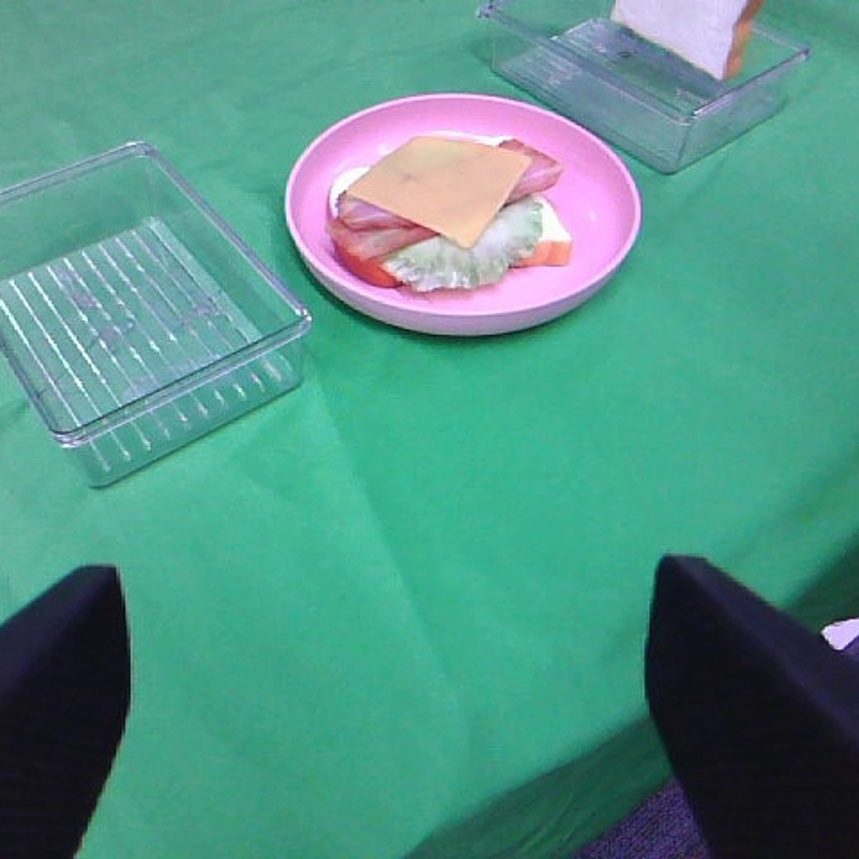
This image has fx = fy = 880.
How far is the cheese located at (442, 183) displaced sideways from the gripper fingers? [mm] right: 41
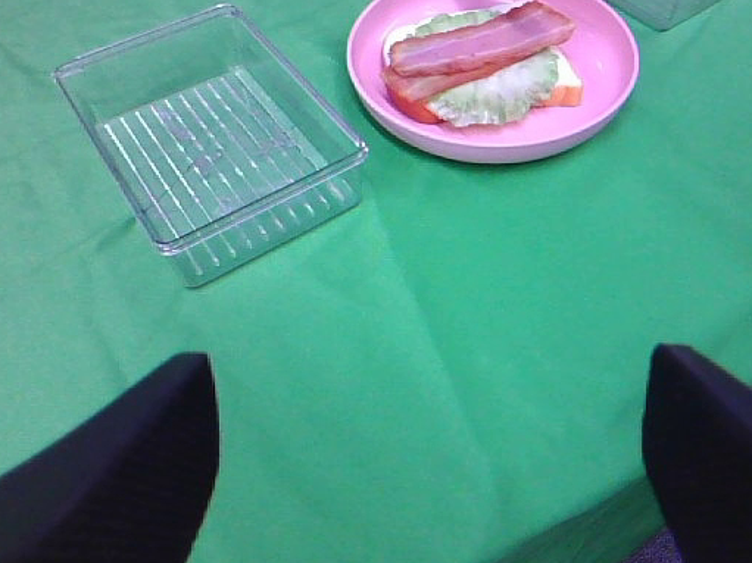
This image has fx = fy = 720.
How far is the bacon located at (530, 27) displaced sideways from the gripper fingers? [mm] right: 81
